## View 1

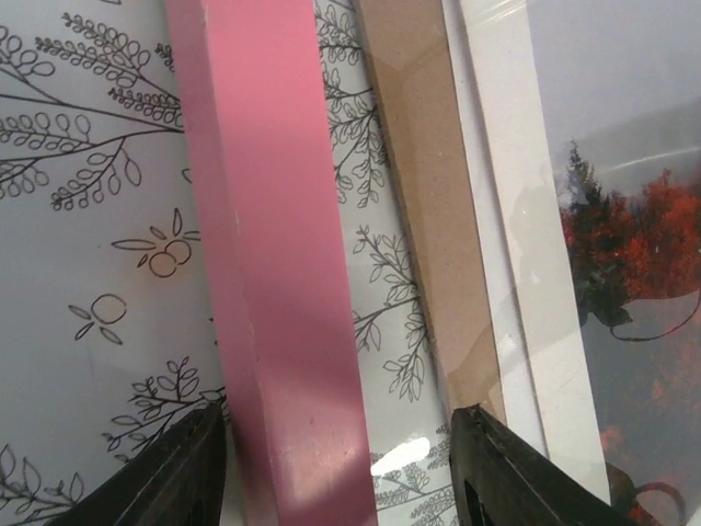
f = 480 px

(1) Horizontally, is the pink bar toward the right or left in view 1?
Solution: left
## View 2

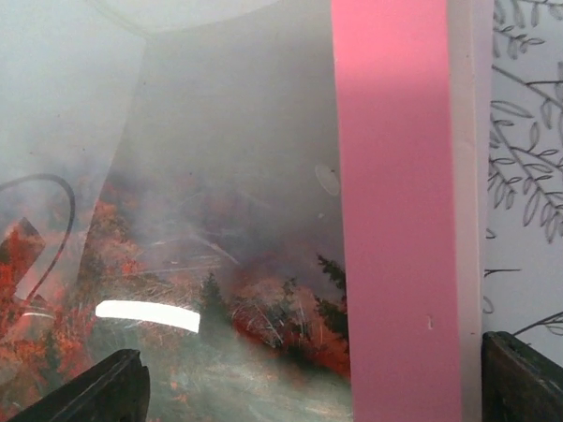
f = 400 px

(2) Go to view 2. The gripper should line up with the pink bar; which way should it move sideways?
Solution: right
